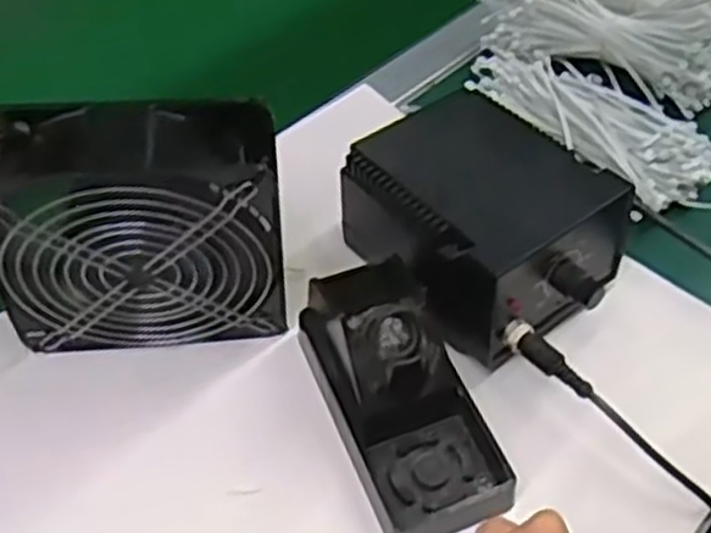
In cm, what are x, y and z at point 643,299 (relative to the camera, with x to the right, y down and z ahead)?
(18.6, 2.1, 56.4)

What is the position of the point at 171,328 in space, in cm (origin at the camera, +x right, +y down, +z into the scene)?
(-10.2, 3.5, 50.7)

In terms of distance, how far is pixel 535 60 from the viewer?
0.671 meters

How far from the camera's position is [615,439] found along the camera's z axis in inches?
19.40

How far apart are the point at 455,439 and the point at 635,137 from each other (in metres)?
0.267

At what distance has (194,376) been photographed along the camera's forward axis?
0.534m

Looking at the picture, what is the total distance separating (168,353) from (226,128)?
14.7 cm

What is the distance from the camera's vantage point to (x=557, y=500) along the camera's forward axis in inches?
19.07

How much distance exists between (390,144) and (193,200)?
0.139 metres

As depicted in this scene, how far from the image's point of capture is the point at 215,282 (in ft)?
1.605

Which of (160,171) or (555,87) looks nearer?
(160,171)

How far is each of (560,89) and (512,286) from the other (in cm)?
22.0

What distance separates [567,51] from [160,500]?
448 mm

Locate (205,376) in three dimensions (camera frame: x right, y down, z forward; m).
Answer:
(-0.087, 0.064, 0.533)

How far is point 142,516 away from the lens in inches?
18.95

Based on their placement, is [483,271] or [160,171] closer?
[160,171]

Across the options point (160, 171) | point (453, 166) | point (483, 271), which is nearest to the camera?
point (160, 171)

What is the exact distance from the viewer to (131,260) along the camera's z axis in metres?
0.470

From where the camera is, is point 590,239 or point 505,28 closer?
point 590,239

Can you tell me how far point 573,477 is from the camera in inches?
19.27

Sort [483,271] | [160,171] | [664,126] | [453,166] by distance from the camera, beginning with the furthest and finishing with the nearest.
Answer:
1. [664,126]
2. [453,166]
3. [483,271]
4. [160,171]

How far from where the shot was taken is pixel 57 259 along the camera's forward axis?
461mm

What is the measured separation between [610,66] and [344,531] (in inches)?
17.01
